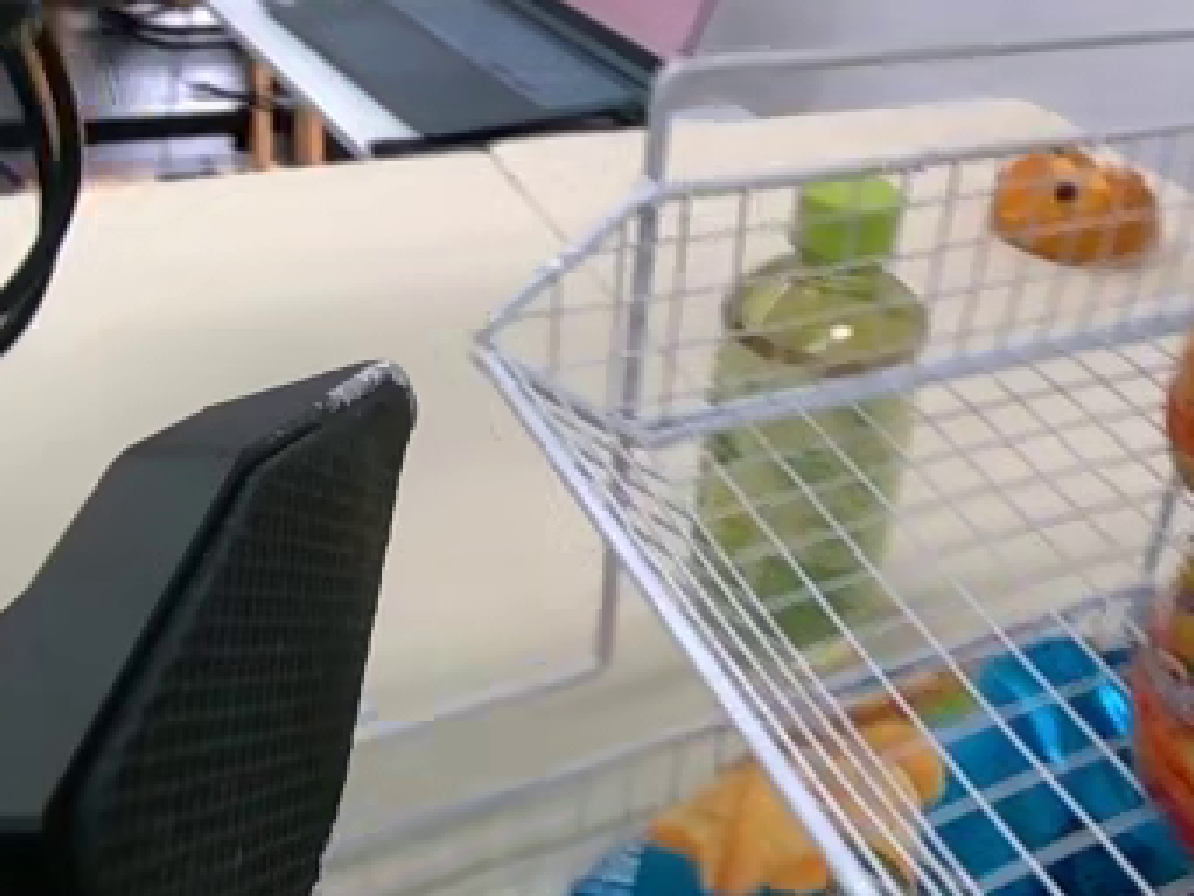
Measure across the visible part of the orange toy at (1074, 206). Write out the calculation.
Real span ≈ 7.9 cm
Edge pixels: (996, 206), (1153, 206)
Span in the image = 1153 − 996 = 157 px
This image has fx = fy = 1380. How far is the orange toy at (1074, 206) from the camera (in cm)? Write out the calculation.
Depth = focal length × real span / span in the image = 1380 × 7.9 / 157 = 69.4 cm
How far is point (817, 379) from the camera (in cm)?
35.4
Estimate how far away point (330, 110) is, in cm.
107.1
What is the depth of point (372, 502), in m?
0.09
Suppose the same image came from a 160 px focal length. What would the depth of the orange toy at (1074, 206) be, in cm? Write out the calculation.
Depth = focal length × real span / span in the image = 160 × 7.9 / 157 = 8.1 cm
